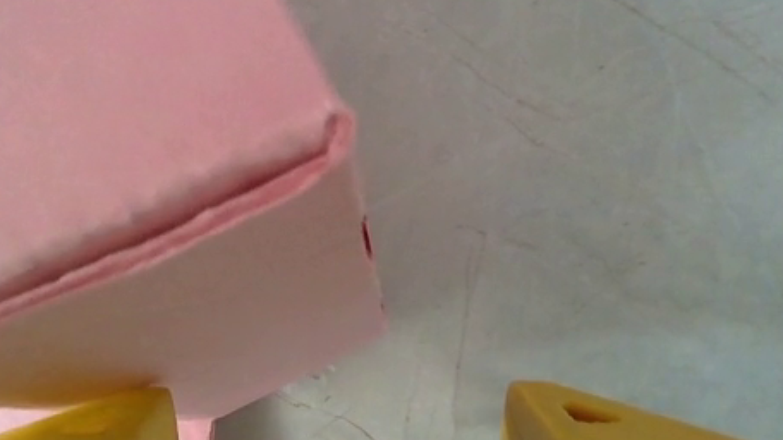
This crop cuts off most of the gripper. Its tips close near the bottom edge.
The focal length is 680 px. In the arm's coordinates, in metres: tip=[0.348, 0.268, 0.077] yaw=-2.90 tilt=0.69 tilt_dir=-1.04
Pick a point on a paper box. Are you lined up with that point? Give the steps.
Paper box: at (72, 131)
Going straight down, the gripper lands at: (401, 376)
Gap right in the image: about -0.012 m
Gap up in the image: about 0.031 m
Image right, in the arm's axes = (cos(yaw), sin(yaw)) = (cos(-2.90), sin(-2.90)) = (-0.971, -0.239)
Image up, in the arm's axes = (-sin(yaw), cos(yaw)) = (0.239, -0.971)
Move = gap right * image right + gap up * image up = -0.012 * (-0.971, -0.239) + 0.031 * (0.239, -0.971) = (0.019, -0.027) m
Target = tip + move = (0.348, 0.268) + (0.019, -0.027) = (0.367, 0.241) m
Distance to move = sqrt(0.019^2 + (-0.027)^2) = 0.033 m
Lined up (within 0.02 m)? 0.033 >= 0.02, so no
